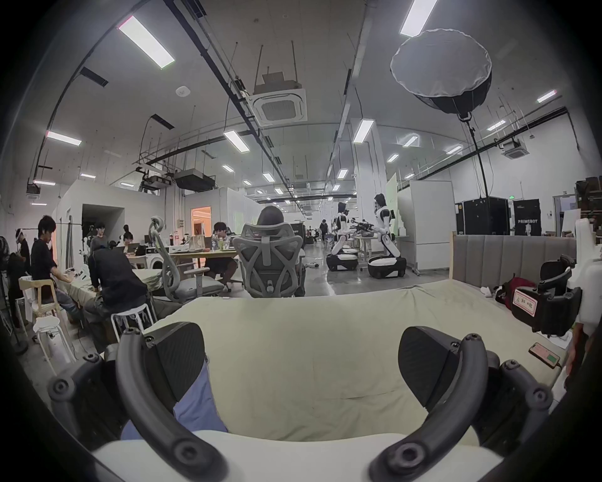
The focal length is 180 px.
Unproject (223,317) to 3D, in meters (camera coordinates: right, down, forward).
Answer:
(-0.424, 0.414, 0.857)

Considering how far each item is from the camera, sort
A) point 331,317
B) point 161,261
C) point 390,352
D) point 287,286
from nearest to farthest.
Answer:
point 390,352 → point 331,317 → point 287,286 → point 161,261

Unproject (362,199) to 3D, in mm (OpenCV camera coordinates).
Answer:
(2085, -1437, 5751)

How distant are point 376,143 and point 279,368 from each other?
6.93 meters

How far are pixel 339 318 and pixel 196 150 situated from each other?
7887 millimetres

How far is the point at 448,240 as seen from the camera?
8.818 ft

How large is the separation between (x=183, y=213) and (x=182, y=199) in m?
0.62

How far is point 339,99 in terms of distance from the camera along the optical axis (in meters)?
4.18

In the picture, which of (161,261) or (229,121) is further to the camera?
(229,121)

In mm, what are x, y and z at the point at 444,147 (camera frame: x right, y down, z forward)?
(6352, -4169, 5539)

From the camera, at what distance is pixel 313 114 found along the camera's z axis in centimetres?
500.5

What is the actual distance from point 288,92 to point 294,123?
3.66 meters

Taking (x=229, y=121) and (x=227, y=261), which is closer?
(x=227, y=261)

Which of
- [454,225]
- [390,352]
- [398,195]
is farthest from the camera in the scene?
[398,195]

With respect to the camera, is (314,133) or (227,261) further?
(314,133)

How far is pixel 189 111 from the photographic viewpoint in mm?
3851

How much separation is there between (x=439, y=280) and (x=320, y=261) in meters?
3.17

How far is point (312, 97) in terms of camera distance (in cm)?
414.9

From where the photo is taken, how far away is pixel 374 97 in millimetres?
3920

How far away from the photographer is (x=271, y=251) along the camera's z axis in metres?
1.25

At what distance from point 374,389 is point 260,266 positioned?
1.16 meters

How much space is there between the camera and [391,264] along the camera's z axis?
2804 mm

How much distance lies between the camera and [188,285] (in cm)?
150.7
